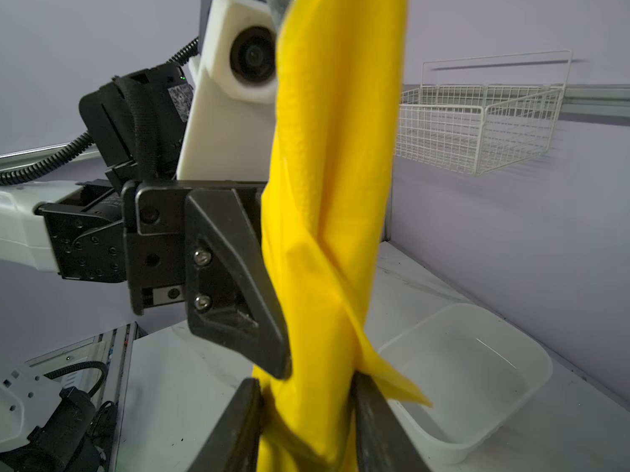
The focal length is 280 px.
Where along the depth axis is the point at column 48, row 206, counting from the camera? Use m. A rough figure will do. 0.20
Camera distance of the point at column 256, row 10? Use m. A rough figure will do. 0.10
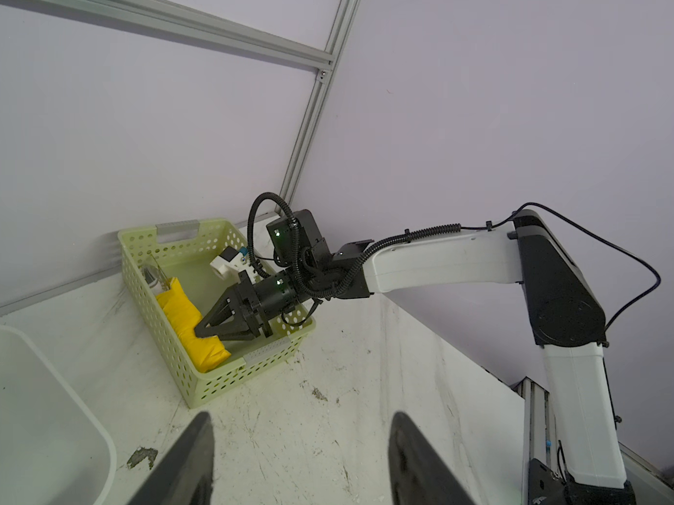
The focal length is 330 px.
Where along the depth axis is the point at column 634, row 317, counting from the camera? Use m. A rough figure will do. 0.67
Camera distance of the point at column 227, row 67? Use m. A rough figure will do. 0.55
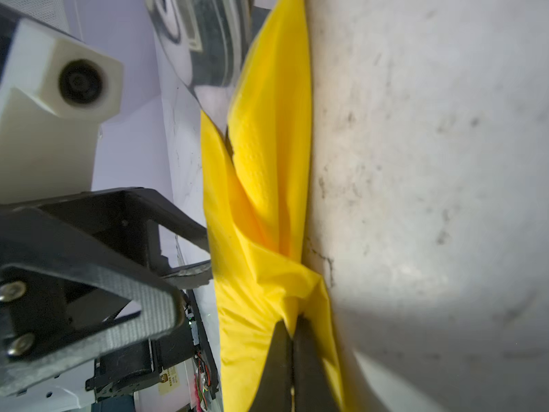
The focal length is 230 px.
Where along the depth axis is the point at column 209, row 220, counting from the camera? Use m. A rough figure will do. 0.11
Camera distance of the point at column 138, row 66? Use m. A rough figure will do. 0.51
